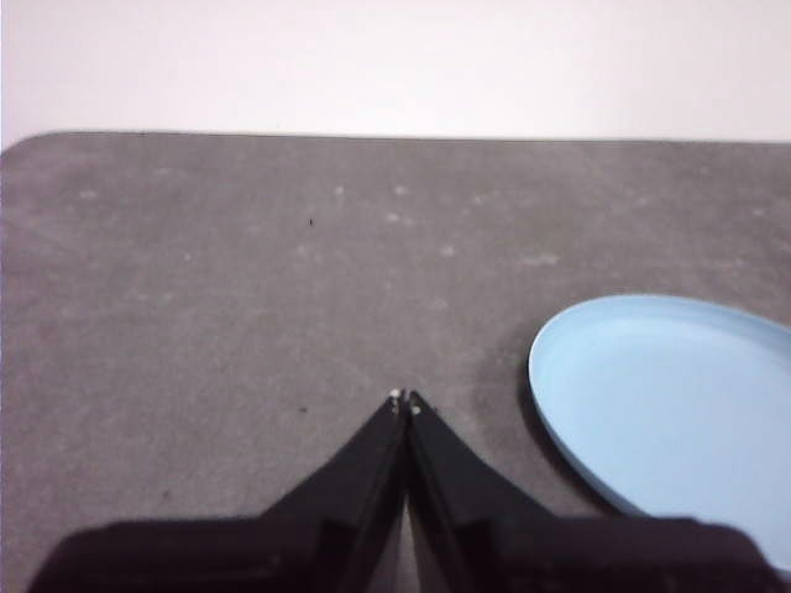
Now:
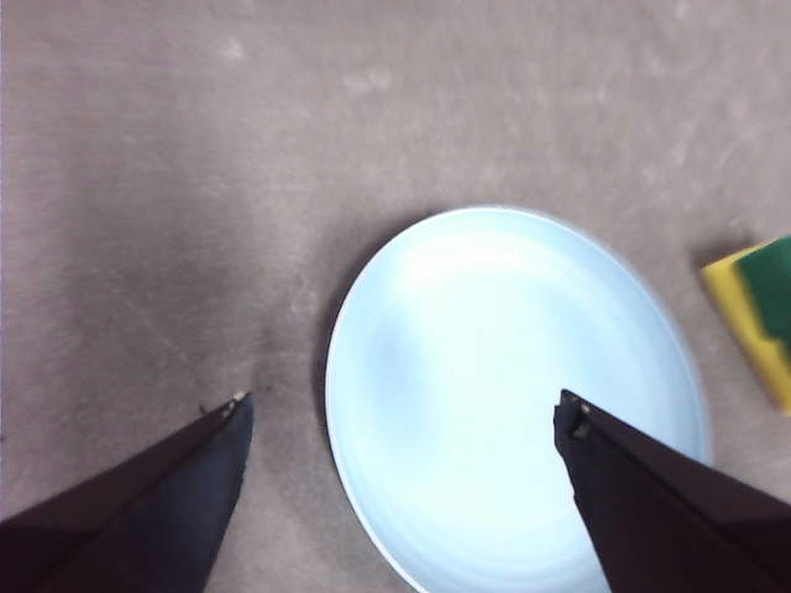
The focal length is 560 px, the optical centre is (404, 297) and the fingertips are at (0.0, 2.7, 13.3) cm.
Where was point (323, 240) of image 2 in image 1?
[517, 331]
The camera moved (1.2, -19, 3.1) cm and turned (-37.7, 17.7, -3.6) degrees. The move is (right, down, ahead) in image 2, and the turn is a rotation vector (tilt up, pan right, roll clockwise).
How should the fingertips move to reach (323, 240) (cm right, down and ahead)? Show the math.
In image 1: (517, 331)
Lens distortion: small
Without the rotation = (517, 331) rotated by (37.7, -17.7, 3.6) degrees = (351, -81)
Shift in y = -81 - 240 = -321 px
Pixels from centre = -81 - 297 = -378 px
Depth = (focal length * move down - pixels from centre * move ahead) / shift = (560 * (-19) - (-378) * 3.1) / (-321) = (-10640 - (-1171.8)) / (-321) = -9468.2 / (-321) = 29.5 cm
Right of the camera = (x - centre x) * depth / focal length = (323 - 404) * 29.5 / 560 = -4.3 cm
Down from the camera = (y - centre y) * depth / focal length = (240 - 297) * 29.5 / 560 = -3.0 cm
From the fingertips = (right, down, depth) - fingertips = (-4.3, -3.0, 29.5) - (0.0, 2.7, 13.3) = (-4.3, -5.7, 16.2) cm
Between the fingers? no
